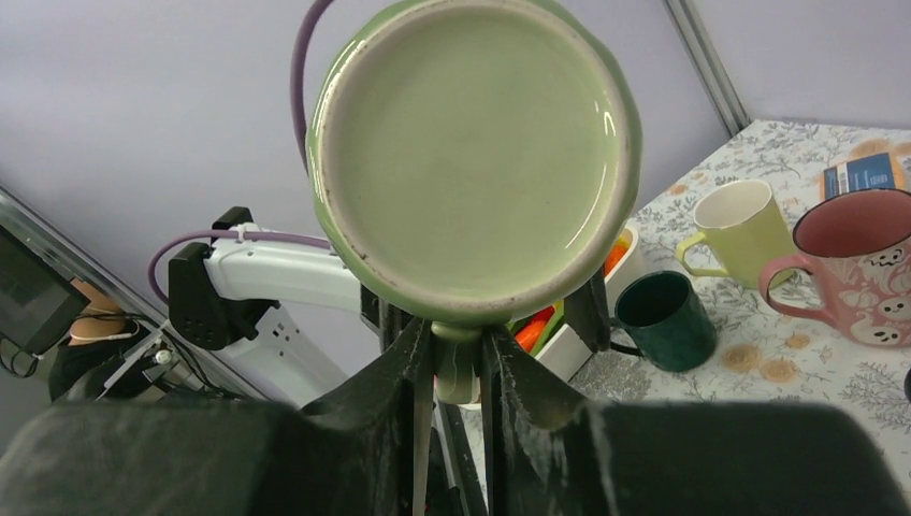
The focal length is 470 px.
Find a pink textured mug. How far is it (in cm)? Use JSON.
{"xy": [852, 233], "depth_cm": 41.4}
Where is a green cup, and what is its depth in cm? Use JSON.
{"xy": [688, 344], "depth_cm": 50.2}
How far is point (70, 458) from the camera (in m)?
0.031
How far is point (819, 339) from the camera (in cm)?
45.3
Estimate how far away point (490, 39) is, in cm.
10.1
